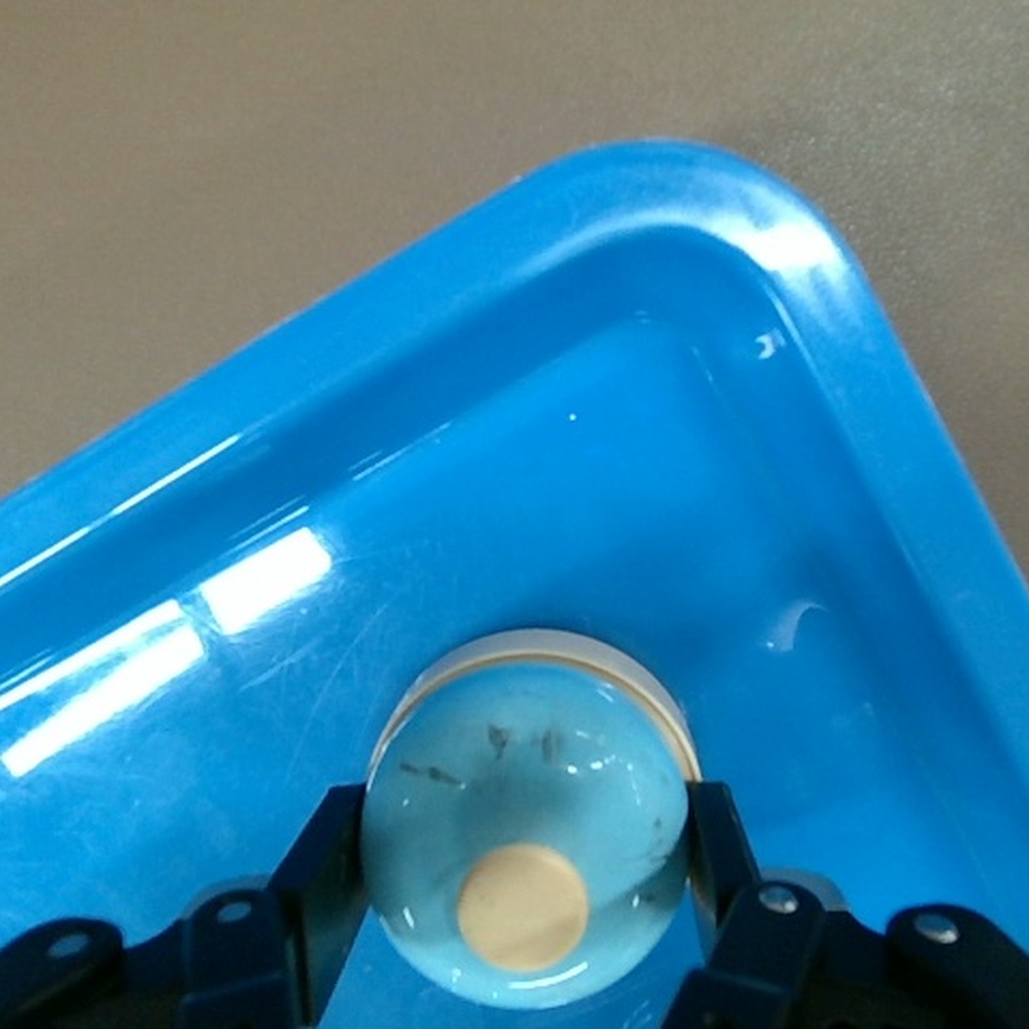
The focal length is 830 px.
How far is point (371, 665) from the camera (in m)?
0.166
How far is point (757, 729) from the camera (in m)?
0.164
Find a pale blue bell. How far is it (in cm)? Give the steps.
Pixel: (526, 796)
Endpoints: (365, 803), (687, 835)
Size in pixels = √((687 − 365)² + (835 − 803)²) = 324 px
Physical size ≈ 5.4 cm
Depth = focal length × physical size ÷ size in pixels = 830 × 5.4 ÷ 324 = 13.8 cm
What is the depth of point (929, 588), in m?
0.131
